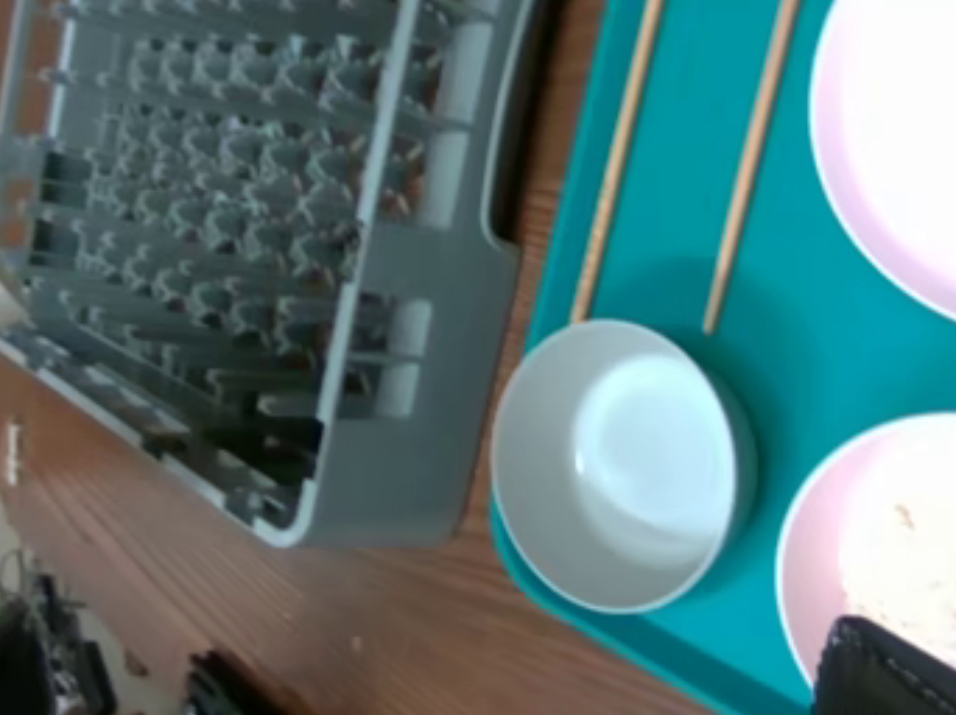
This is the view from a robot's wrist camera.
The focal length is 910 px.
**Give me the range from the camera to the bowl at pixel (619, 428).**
42.2 cm

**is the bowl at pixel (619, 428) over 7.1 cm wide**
Yes

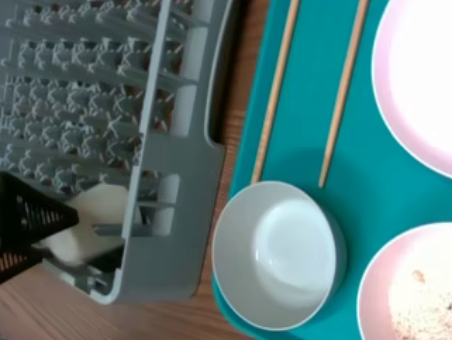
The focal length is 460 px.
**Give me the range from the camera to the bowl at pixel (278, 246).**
41.6 cm

